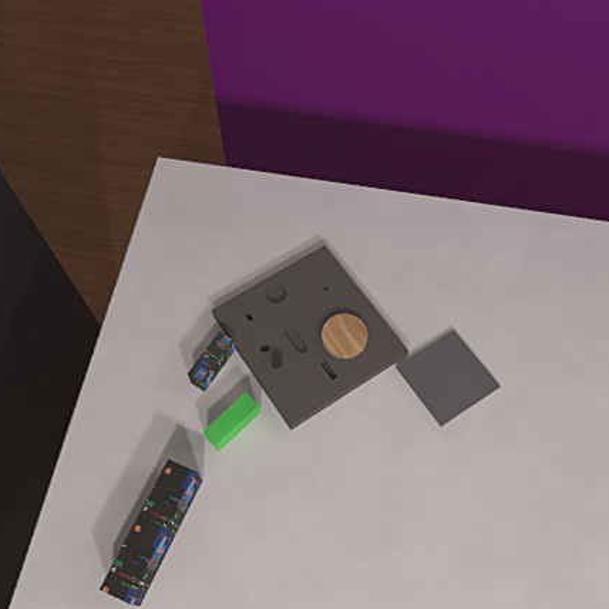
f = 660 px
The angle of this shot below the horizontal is 63°.
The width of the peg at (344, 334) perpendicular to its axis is 0.05m.
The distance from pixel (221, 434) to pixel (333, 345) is 0.16m.
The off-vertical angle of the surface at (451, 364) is 90°.
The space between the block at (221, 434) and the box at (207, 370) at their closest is 0.04m.
